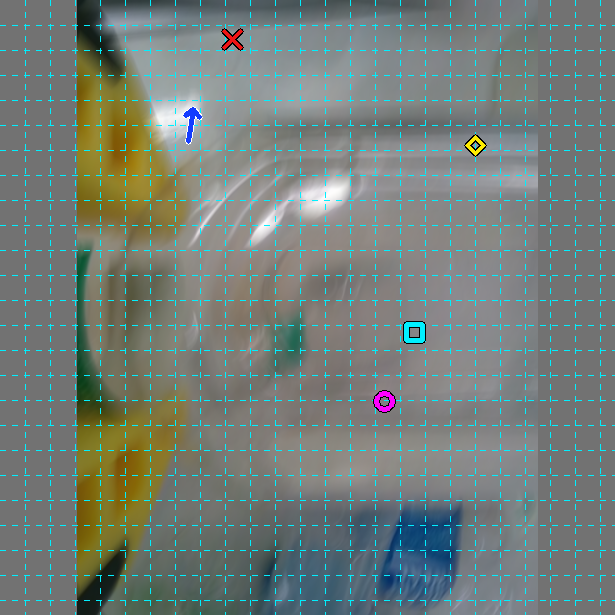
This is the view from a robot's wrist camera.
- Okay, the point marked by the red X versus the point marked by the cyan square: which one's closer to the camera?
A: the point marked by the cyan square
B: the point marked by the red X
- B: the point marked by the red X
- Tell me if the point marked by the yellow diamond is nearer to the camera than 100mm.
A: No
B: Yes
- A: No
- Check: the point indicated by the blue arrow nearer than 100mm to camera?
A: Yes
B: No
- B: No
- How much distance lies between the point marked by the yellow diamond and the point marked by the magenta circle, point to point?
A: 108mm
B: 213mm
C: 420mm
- B: 213mm
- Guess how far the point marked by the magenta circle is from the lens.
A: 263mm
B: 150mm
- A: 263mm
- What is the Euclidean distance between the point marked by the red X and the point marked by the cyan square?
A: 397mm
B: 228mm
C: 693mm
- B: 228mm
